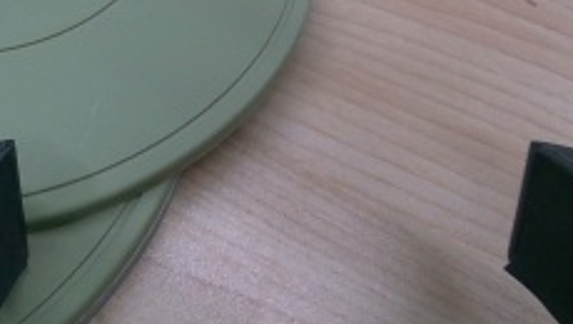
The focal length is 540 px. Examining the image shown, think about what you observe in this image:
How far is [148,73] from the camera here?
0.113 m

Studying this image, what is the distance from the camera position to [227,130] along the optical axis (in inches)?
3.96

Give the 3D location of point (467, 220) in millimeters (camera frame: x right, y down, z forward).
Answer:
(39, 13, 125)

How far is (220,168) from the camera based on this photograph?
0.396 feet

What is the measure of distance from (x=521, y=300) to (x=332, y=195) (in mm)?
43

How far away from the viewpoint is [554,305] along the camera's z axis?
8.6 cm

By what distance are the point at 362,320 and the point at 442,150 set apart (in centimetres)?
4.5

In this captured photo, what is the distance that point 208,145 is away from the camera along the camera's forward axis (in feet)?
0.329

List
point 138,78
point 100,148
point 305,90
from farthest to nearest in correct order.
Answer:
point 305,90 → point 138,78 → point 100,148

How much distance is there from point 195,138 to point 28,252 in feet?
0.113

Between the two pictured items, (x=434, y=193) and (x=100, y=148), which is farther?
(x=434, y=193)

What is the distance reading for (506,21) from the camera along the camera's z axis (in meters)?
0.154

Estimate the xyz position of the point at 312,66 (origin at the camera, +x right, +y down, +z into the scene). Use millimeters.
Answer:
(6, -24, 137)

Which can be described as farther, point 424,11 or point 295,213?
point 424,11

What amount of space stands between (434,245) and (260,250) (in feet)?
0.123

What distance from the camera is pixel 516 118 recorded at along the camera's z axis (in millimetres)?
140

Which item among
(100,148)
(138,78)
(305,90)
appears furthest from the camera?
(305,90)

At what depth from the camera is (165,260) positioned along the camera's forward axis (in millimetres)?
110

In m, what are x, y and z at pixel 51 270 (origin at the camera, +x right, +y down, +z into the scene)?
(-0.042, 0.020, 0.095)

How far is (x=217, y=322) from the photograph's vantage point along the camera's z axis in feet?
0.348

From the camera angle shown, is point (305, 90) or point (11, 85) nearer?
point (11, 85)
